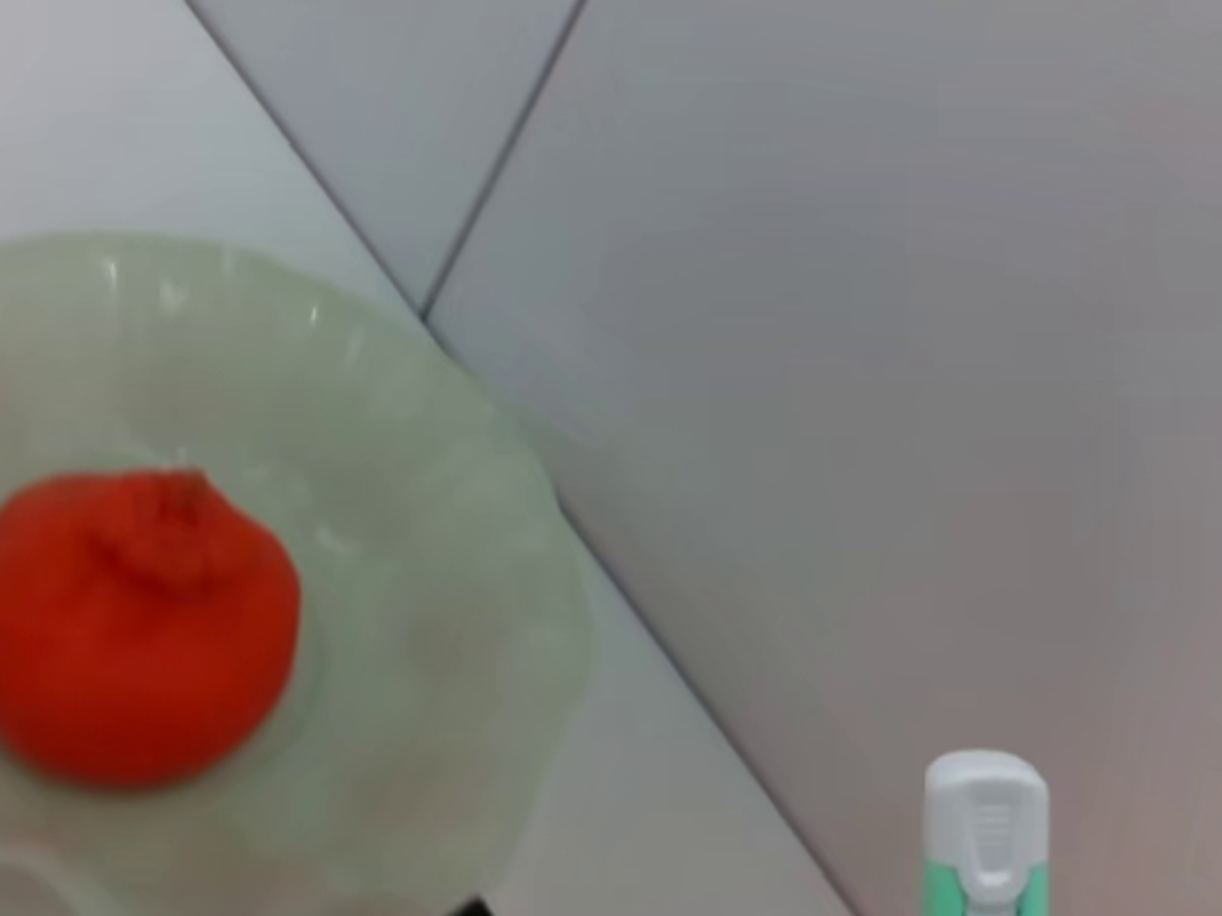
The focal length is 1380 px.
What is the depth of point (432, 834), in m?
0.38
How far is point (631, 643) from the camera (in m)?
0.47
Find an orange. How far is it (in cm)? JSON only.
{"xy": [126, 627], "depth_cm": 33.6}
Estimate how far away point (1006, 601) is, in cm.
38.7
